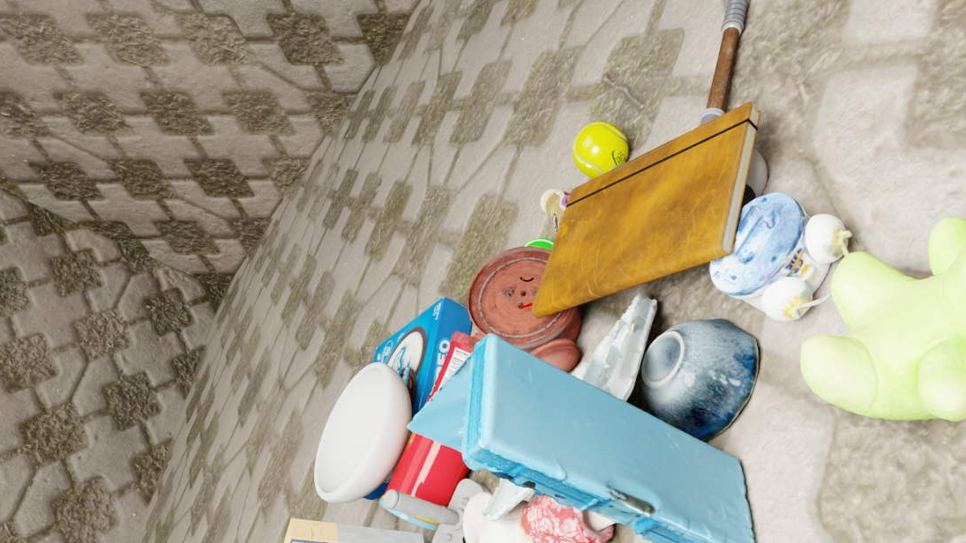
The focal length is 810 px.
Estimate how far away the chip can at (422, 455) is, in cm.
93.2
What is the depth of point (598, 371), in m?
0.693
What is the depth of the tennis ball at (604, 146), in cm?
94.9
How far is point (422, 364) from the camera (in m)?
1.088
